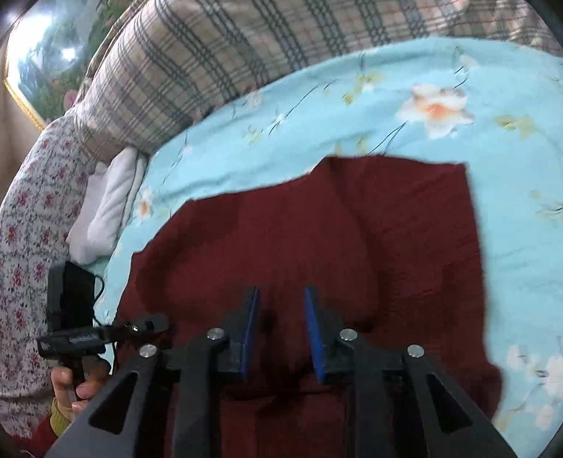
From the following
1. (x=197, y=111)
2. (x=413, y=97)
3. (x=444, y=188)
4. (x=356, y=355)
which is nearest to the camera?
(x=356, y=355)

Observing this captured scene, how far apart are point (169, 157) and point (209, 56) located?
10.10 inches

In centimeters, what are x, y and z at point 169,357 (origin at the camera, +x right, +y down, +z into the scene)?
(-4.0, 4.5, 6.3)

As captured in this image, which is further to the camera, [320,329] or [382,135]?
[382,135]

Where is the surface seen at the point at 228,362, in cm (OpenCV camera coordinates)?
(-1.8, 4.4, 6.4)

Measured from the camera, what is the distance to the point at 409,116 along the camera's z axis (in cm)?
21.2

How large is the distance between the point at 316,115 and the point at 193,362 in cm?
32.3

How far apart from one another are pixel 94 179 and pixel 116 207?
0.276 metres

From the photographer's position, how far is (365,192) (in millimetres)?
197

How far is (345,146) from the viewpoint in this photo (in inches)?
9.96

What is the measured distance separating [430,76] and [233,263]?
0.355 m

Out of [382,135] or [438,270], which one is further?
[382,135]

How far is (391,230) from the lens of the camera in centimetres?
15.6

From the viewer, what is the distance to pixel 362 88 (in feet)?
0.885

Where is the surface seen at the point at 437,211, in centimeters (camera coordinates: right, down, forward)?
(12.3, -1.4, 14.6)

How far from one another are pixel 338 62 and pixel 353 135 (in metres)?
0.165

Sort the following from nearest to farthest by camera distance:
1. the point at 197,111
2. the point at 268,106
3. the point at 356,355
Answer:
the point at 356,355, the point at 268,106, the point at 197,111

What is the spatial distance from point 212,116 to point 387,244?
439 mm

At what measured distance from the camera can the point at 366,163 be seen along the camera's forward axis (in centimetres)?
21.6

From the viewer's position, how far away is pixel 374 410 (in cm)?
4.1

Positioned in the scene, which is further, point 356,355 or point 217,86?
point 217,86

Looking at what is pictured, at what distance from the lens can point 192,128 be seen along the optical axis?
0.456 metres

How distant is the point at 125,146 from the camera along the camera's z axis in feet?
1.714
